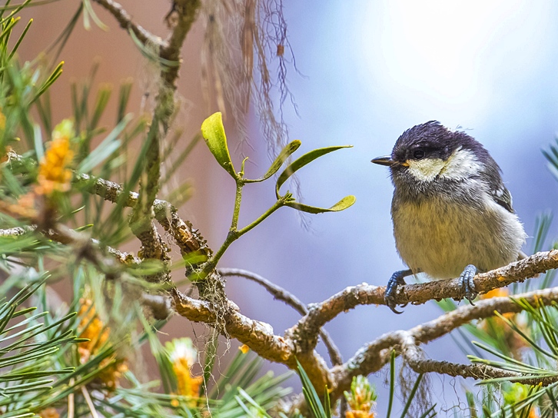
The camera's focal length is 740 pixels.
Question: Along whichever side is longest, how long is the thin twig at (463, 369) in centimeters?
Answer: About 5.7 cm, I think.

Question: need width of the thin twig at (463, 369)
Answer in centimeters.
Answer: Maybe 0.4 cm.

